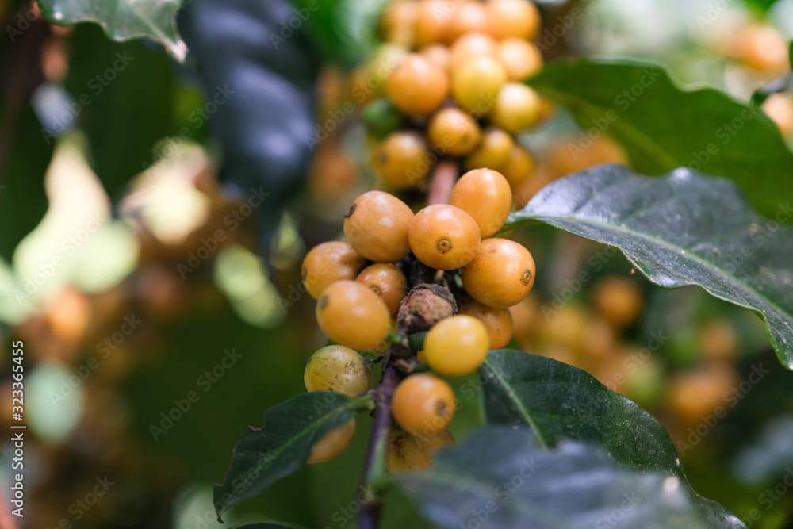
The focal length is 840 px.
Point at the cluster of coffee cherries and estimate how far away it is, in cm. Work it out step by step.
Location: (427, 306)
Endpoints: (332, 456), (480, 168)
Size in the image = √((480 − 332)² + (456 − 168)²) = 324 px
Physical size ≈ 6.4 cm
Depth = focal length × physical size / size in the image = 840 × 6.4 / 324 = 16.6 cm
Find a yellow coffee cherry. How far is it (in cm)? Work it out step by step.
Location: (353, 316)
Endpoints: (322, 293), (385, 338)
Size in the image = √((385 − 322)² + (338 − 293)²) = 77 px
Physical size ≈ 1.4 cm
Depth = focal length × physical size / size in the image = 840 × 1.4 / 77 = 15.3 cm
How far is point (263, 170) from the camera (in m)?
0.240
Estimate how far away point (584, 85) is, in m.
0.234
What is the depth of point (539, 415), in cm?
16.6
